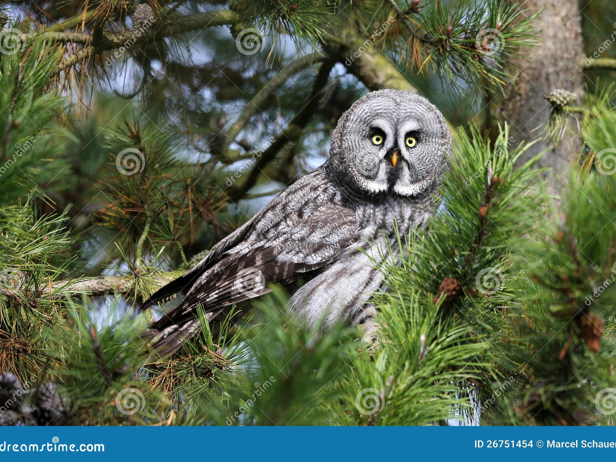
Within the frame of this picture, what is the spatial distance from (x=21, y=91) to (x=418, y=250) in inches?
59.7

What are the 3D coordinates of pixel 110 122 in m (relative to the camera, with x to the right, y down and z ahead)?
(-1.81, -0.99, 4.85)

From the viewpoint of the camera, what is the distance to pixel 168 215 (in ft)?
13.0

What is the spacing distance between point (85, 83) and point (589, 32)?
19.2ft

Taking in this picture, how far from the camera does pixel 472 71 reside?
3428 mm

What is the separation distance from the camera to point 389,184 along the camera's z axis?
11.2ft

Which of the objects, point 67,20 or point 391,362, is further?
point 67,20

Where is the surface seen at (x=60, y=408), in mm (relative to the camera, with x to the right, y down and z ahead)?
(-764, 547, 1634)

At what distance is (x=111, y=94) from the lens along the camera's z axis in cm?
722

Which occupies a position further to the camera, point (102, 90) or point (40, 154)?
point (102, 90)

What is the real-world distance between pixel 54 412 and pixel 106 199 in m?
2.91

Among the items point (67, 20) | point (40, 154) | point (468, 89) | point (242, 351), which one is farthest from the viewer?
point (468, 89)

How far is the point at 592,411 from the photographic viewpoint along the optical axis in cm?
165

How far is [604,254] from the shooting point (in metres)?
1.45

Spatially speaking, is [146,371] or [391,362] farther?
[146,371]

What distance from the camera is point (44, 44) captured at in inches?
86.9

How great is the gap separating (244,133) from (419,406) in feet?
13.2

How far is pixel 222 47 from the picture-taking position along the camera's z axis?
606 centimetres

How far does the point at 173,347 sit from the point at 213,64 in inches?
132

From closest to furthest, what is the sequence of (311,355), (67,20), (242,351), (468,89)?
(311,355), (242,351), (67,20), (468,89)

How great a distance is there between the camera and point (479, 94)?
426 cm

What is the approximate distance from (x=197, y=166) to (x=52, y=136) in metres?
2.31

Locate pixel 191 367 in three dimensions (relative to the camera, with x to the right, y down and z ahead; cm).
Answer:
(-58, 68, 264)
